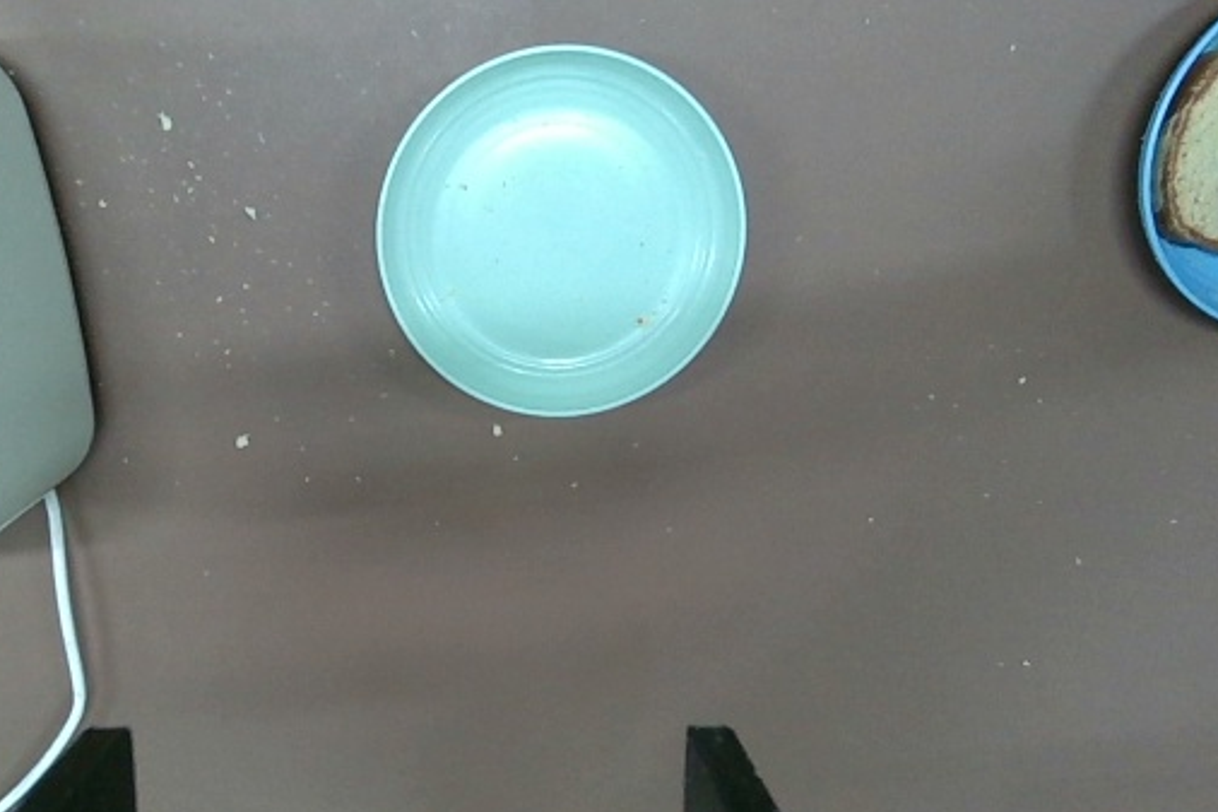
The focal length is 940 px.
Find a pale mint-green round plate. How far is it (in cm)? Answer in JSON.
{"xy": [564, 220], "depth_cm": 51.8}
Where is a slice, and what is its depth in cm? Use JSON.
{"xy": [1199, 136], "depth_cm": 49.0}
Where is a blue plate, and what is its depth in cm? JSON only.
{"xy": [1199, 273], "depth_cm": 51.5}
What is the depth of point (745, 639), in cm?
59.2
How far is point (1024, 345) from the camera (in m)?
0.542
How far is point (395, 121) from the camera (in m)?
0.509
